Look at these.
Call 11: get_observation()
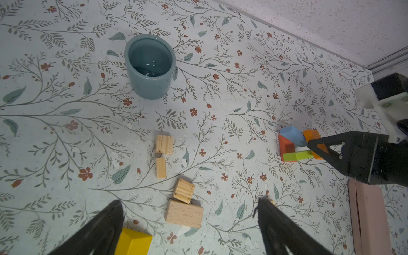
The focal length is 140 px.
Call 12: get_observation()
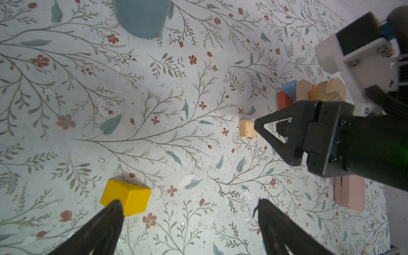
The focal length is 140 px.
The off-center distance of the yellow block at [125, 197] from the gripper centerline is 0.077 meters left.
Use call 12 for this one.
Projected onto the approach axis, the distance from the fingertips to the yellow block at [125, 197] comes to 0.056 meters.
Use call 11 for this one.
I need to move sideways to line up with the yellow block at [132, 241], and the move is 0.078 meters left.
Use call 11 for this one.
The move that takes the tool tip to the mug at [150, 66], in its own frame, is 0.078 meters left, 0.060 meters up and 0.240 meters forward.
